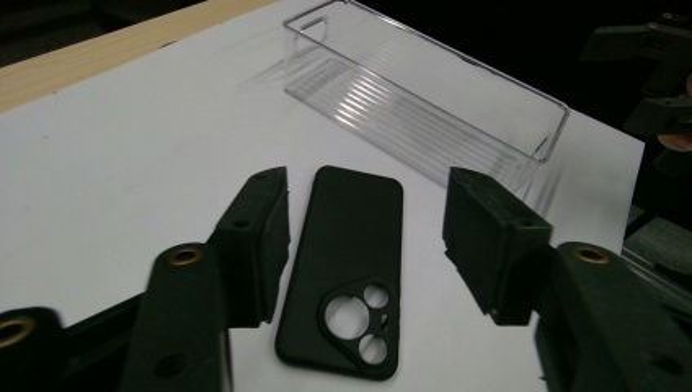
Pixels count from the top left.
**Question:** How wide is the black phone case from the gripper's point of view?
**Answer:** 75 millimetres

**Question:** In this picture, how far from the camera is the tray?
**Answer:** 284 millimetres

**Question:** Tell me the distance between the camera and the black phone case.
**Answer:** 266 millimetres

